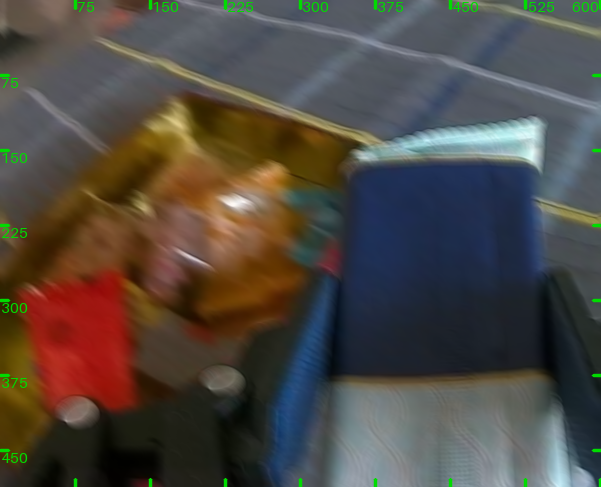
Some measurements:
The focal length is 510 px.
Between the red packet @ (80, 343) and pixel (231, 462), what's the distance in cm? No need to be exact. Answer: 20
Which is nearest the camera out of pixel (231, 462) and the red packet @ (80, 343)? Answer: pixel (231, 462)
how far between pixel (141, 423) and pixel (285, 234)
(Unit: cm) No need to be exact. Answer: 20
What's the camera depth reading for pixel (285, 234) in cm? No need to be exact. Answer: 28
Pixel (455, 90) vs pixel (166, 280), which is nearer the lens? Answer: pixel (166, 280)
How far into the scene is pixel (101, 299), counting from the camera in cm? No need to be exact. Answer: 25
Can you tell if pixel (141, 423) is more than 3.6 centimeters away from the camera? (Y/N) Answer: Y.
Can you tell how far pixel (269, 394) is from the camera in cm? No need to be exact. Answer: 8
